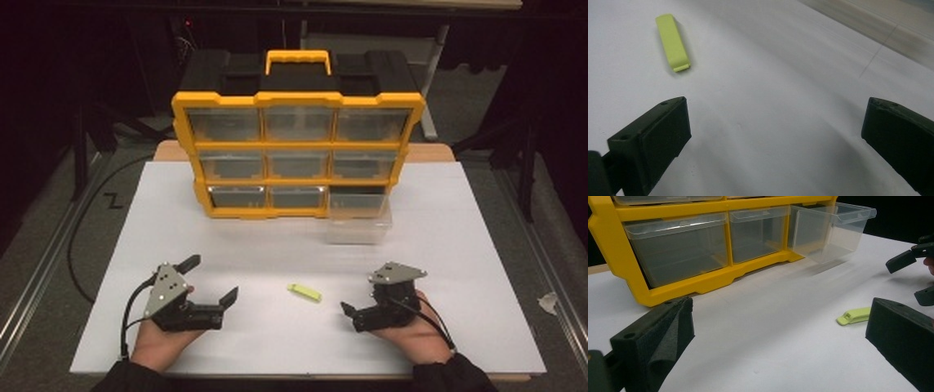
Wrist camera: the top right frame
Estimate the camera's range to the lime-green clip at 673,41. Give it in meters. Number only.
0.127

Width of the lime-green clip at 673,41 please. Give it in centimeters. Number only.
1.4

